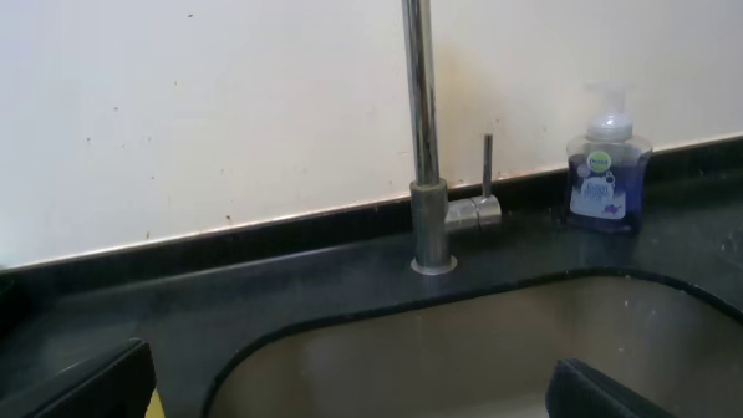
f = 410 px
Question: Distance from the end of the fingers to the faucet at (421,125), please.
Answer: roughly 337 mm

